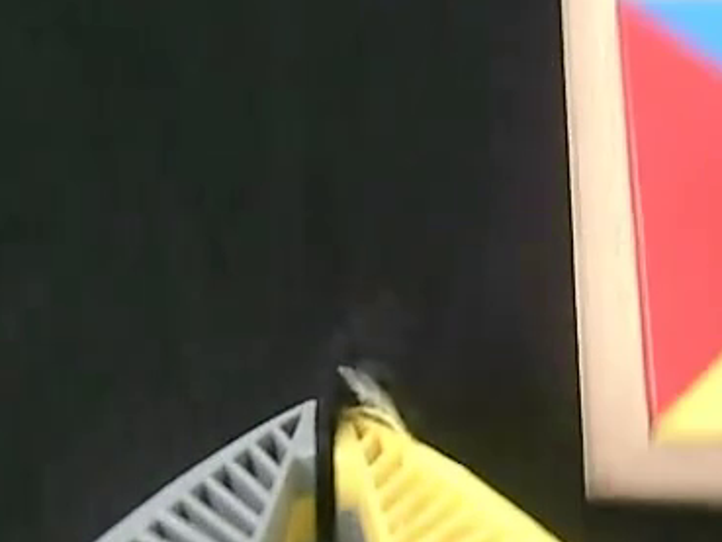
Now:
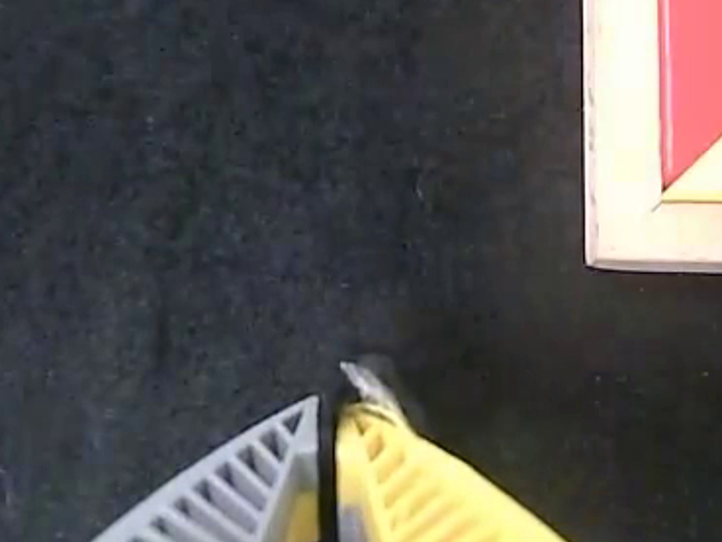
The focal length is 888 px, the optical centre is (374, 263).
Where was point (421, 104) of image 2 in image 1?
[436, 351]
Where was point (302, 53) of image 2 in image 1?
[334, 305]
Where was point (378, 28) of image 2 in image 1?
[400, 285]
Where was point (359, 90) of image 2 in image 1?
[382, 338]
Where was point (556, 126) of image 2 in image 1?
[554, 371]
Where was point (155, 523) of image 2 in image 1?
on the gripper
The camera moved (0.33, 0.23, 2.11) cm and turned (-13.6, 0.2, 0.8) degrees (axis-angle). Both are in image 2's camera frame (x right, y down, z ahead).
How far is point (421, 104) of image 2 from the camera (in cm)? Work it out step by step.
Same point in image 1: (436, 351)
Lens distortion: small
Without the rotation = (436, 351) rotated by (13.6, -0.2, -0.8) degrees = (433, 138)
Shift in y = 138 − 104 = 34 px
Pixels from centre = 138 − 263 = -125 px
Depth = (focal length × move down − pixels from centre × move ahead) ÷ shift = (888 × 0.23 − (-125) × 2.11) ÷ 34 = (204.24 − (-263.75)) ÷ 34 = 467.99 ÷ 34 = 13.8 cm
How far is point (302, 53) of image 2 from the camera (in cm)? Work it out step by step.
Same point in image 1: (334, 305)
Lens distortion: small
Without the rotation = (334, 305) rotated by (13.6, -0.2, -0.8) degrees = (329, 93)
Shift in y = 93 − 53 = 40 px
Pixels from centre = 93 − 263 = -170 px
Depth = (focal length × move down − pixels from centre × move ahead) ÷ shift = (888 × 0.23 − (-170) × 2.11) ÷ 40 = (204.24 − (-358.7)) ÷ 40 = 562.94 ÷ 40 = 14.1 cm
